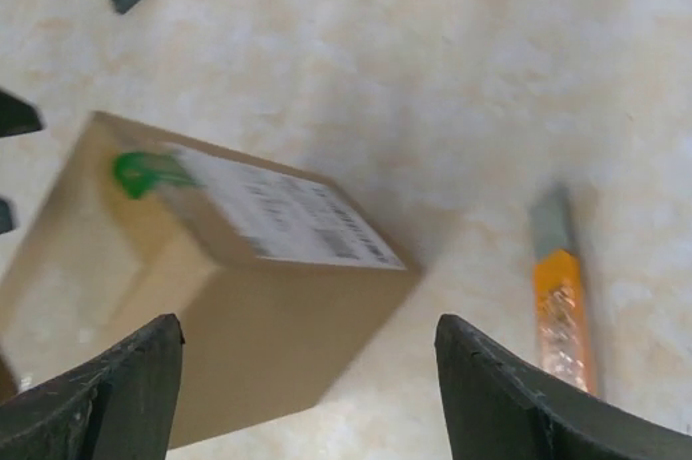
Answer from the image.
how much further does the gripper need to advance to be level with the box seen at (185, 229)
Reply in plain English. 5.3 centimetres or so.
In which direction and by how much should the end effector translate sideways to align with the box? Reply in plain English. My estimate is 4.4 centimetres left.
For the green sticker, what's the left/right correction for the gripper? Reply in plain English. Something like 6.4 centimetres left.
